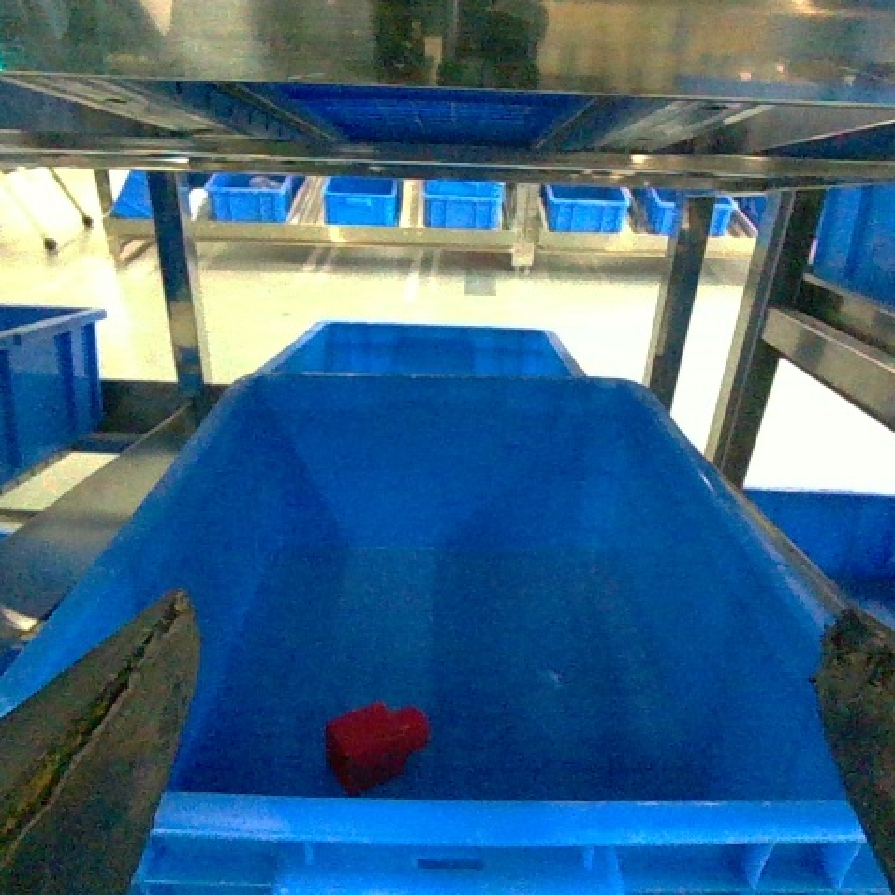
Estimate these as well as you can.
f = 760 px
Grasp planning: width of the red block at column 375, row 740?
6.0 centimetres
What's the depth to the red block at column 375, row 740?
42.3 centimetres
